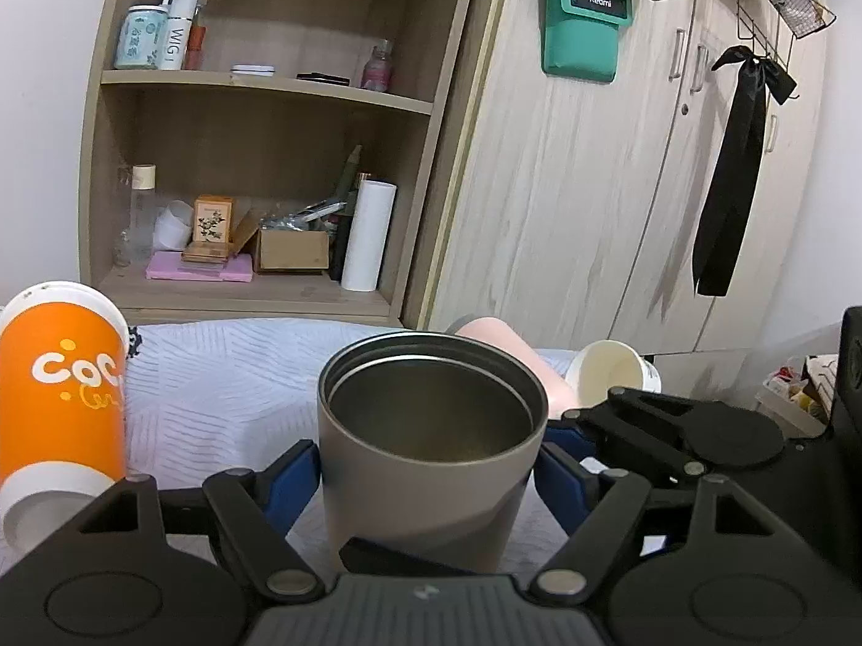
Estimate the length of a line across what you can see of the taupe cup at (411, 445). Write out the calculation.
Actual span ≈ 6.3 cm
Edge pixels: (319, 432), (533, 463)
Span in the image = √((533 - 319)² + (463 - 432)²) = 216 px
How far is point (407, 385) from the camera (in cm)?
17.4
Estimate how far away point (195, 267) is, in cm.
65.8
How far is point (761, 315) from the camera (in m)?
1.114
